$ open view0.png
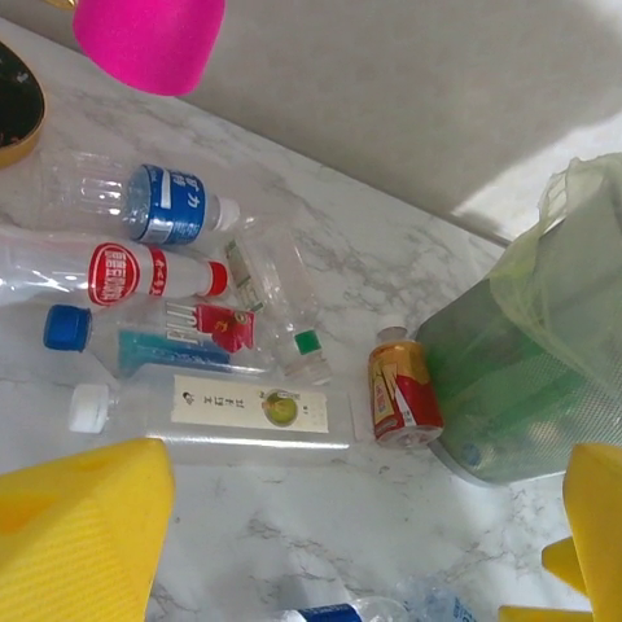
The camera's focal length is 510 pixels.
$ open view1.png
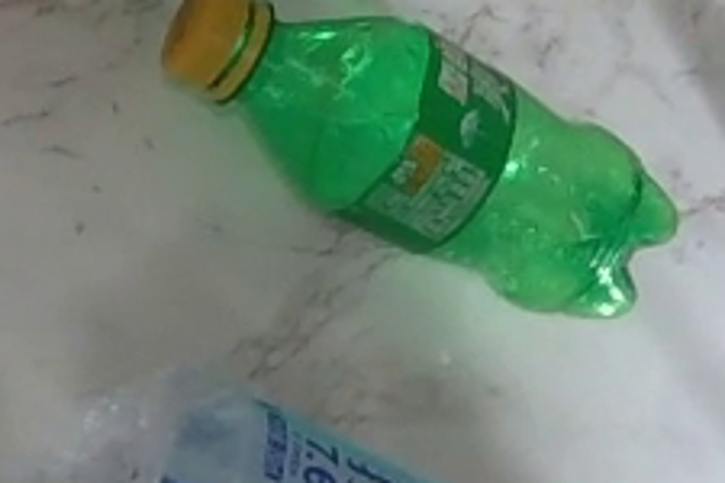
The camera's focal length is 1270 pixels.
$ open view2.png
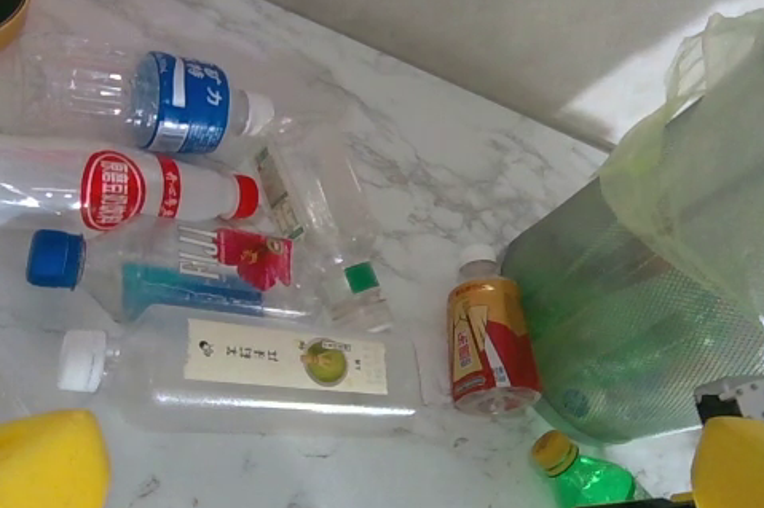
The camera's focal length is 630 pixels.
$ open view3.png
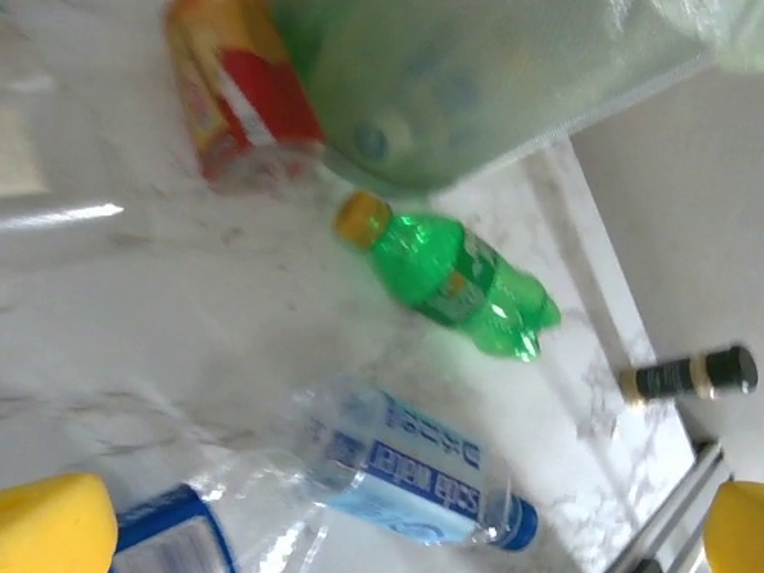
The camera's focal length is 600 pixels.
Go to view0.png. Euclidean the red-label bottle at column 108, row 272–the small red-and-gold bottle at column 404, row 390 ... 27.2 centimeters.
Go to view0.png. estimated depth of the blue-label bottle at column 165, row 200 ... 40.4 centimeters.
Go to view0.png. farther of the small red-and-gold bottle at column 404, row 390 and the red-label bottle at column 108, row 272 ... The small red-and-gold bottle.
